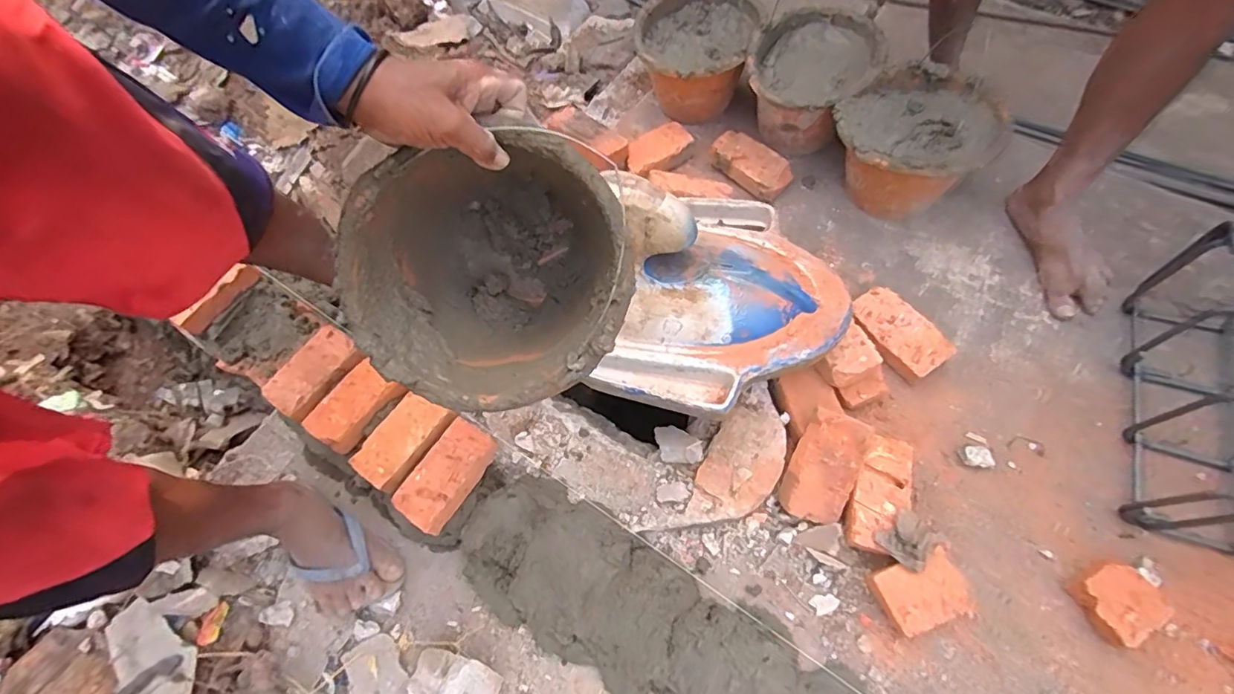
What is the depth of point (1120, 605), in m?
0.67
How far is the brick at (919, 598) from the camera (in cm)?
72.2
